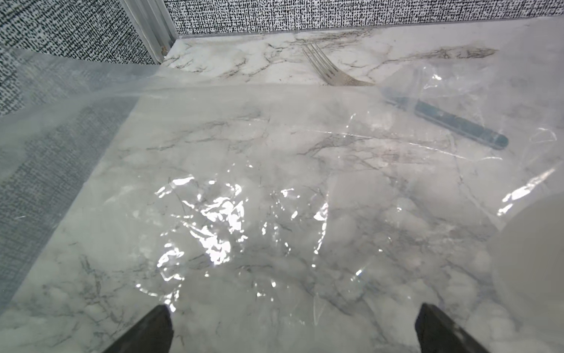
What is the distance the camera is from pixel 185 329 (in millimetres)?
168

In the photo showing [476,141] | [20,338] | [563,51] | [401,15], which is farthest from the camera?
[401,15]

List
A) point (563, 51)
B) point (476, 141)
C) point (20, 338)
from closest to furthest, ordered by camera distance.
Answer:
1. point (20, 338)
2. point (476, 141)
3. point (563, 51)

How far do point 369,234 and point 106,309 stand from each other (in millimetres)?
192

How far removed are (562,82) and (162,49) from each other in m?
0.505

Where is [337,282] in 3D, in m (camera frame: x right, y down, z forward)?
(0.038, 0.067, 0.171)

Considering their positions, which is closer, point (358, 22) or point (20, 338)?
point (20, 338)

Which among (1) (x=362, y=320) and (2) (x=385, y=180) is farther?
(2) (x=385, y=180)

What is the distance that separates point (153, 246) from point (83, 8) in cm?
29.2

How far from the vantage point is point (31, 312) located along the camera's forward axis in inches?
7.34

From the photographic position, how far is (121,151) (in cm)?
26.1

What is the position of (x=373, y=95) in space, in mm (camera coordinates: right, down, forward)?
(96, -79, 261)

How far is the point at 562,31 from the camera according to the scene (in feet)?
0.917

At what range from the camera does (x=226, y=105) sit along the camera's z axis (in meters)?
0.281

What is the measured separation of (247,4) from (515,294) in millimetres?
425

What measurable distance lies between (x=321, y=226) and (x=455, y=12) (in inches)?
14.04

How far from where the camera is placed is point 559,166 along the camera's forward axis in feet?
0.636

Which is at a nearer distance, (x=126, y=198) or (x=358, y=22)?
(x=126, y=198)

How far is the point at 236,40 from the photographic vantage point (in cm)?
35.2

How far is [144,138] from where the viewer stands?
26.8 centimetres

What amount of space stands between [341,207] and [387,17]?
304 mm

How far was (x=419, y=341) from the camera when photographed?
92 mm

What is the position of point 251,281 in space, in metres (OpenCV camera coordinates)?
(-0.021, 0.069, 0.178)
